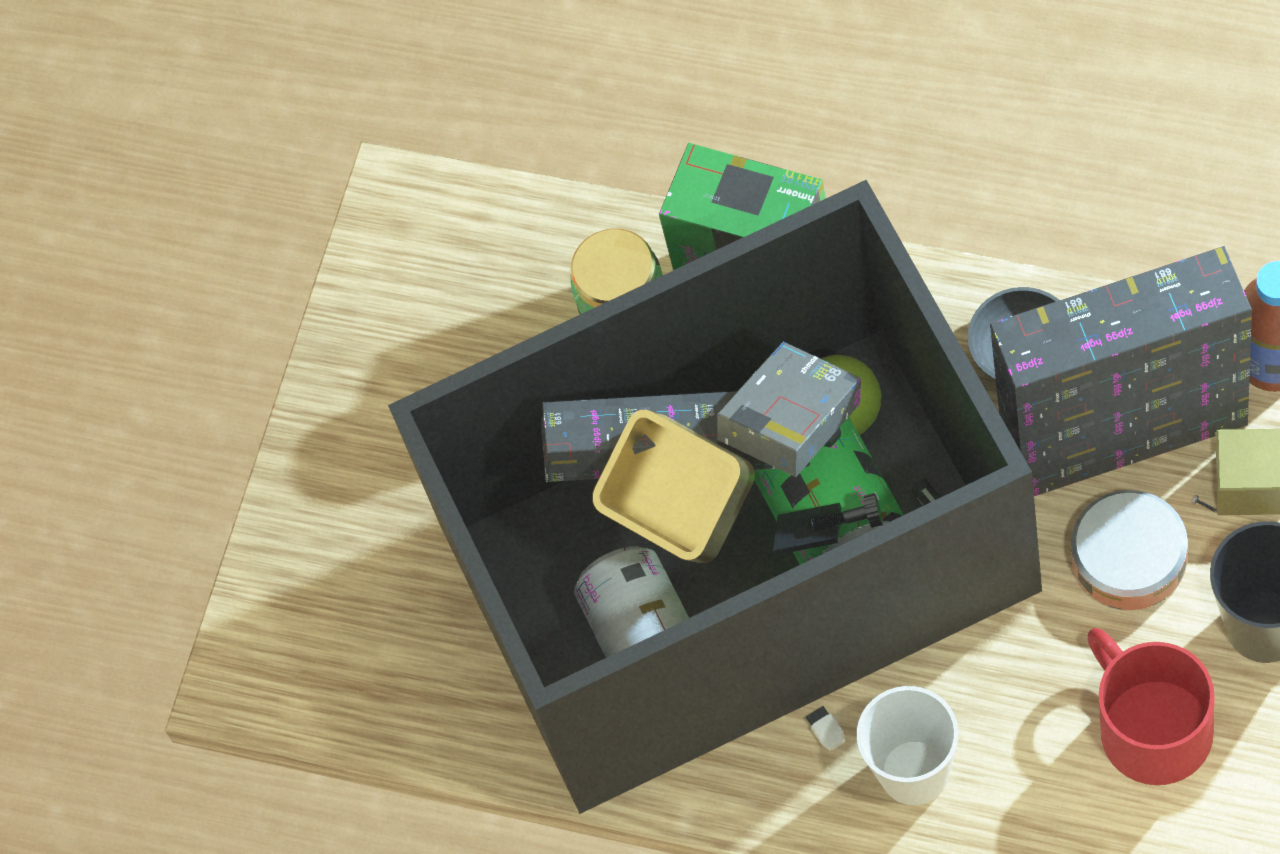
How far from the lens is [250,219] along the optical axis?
3.996 metres

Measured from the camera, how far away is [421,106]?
402.5cm

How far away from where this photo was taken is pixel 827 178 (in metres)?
3.933

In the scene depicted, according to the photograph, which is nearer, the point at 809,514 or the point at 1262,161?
the point at 809,514

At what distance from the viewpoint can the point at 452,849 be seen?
3691mm

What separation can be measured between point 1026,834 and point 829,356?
39.0 cm

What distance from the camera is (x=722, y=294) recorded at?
288.3cm

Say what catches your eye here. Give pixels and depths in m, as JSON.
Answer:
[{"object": "can", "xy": [1129, 550], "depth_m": 2.912}, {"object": "cup", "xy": [909, 743], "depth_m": 2.904}]

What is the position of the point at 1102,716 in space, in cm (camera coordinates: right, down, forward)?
(32.9, 20.6, 282.3)

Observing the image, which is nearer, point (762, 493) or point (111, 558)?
point (762, 493)

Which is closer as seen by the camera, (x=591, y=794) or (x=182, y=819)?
(x=591, y=794)

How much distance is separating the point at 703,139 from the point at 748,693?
120.6cm

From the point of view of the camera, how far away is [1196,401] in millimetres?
2911

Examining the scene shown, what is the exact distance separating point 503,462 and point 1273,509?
1.874 feet

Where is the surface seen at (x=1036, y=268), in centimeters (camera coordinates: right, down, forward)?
(30.5, -12.2, 305.5)

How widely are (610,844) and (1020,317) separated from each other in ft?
3.334

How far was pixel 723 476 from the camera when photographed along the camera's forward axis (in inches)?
110.81

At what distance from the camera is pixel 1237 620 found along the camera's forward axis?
2.812 m
